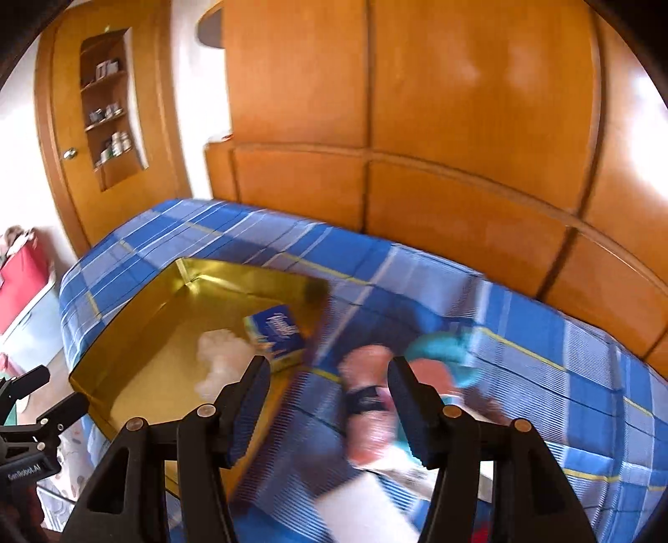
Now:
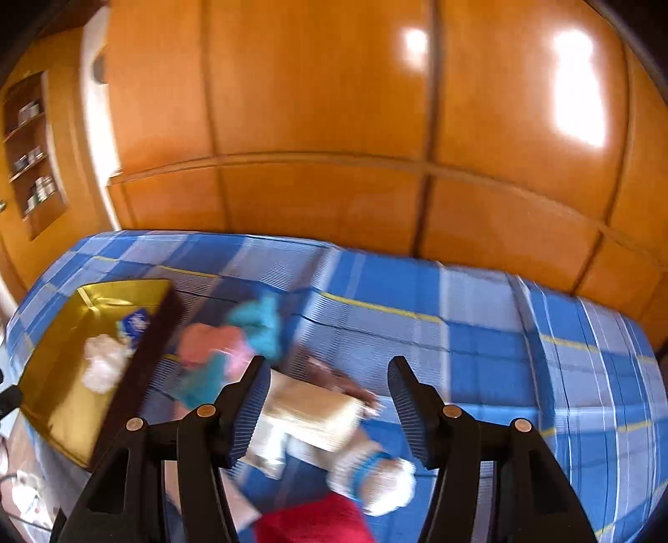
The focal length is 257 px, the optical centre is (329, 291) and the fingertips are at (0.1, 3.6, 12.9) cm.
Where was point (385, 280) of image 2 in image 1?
[527, 323]
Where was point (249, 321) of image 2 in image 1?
[452, 356]
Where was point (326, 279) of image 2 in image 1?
[482, 312]
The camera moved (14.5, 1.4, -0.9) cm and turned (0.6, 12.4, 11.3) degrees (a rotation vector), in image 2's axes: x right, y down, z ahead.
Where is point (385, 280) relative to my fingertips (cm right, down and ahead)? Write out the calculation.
Same point in image 1: (527, 323)
Lens distortion: too large to triangulate
Depth by eye ≈ 36.0 cm
Right of the camera ≈ 8.1 cm
Down from the camera ≈ -1.6 cm
From the fingertips = (right, down, depth) − fingertips = (8.1, -1.6, 36.0) − (0.1, 3.6, 12.9) = (8.0, -5.2, 23.1) cm
If I closed now, would that point be between the fingertips? no
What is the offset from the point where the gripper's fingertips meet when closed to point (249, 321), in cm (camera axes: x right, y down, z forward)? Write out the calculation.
Same point in image 1: (452, 356)
Lens distortion: too large to triangulate
Depth by eye ≈ 23.4 cm
Right of the camera ≈ -7.5 cm
Down from the camera ≈ 2.8 cm
From the fingertips = (right, down, depth) − fingertips = (-7.5, 2.8, 23.4) − (0.1, 3.6, 12.9) = (-7.6, -0.8, 10.5) cm
If I closed now, would that point be between the fingertips? no
